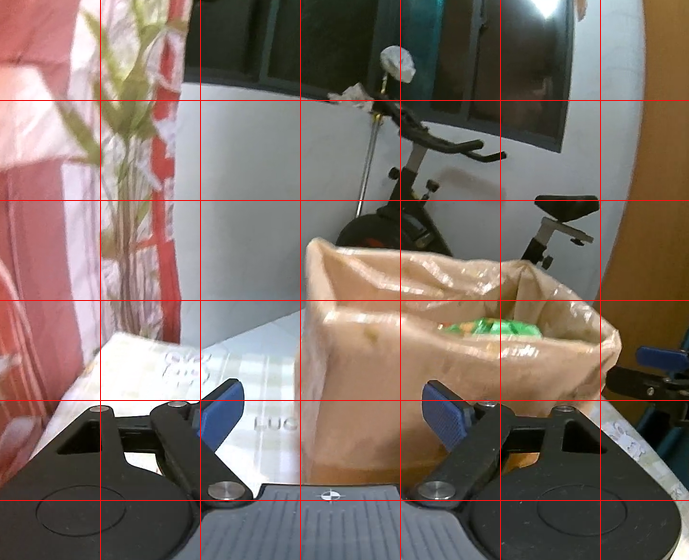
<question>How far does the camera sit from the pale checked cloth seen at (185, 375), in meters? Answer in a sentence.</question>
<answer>Its depth is about 0.467 metres.</answer>
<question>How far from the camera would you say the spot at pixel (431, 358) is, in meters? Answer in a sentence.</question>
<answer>The camera is 0.229 metres from the spot at pixel (431, 358).</answer>
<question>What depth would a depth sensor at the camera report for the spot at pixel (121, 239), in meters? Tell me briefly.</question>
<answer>0.549 metres from the camera.</answer>
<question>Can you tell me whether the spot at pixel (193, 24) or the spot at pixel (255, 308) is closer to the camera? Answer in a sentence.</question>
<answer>The spot at pixel (193, 24) is nearer.</answer>
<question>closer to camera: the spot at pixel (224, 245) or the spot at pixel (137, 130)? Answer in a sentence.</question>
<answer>The closer one is the spot at pixel (137, 130).</answer>
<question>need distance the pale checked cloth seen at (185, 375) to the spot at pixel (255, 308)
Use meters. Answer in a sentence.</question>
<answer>My estimate is 1.022 metres.</answer>
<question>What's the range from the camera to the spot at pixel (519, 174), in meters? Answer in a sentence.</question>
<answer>The camera is 1.324 metres from the spot at pixel (519, 174).</answer>
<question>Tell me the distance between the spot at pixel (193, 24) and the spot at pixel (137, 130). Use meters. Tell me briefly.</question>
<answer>Close to 0.813 metres.</answer>
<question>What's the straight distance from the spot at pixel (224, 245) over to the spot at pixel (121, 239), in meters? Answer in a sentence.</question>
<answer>They're about 0.698 metres apart.</answer>
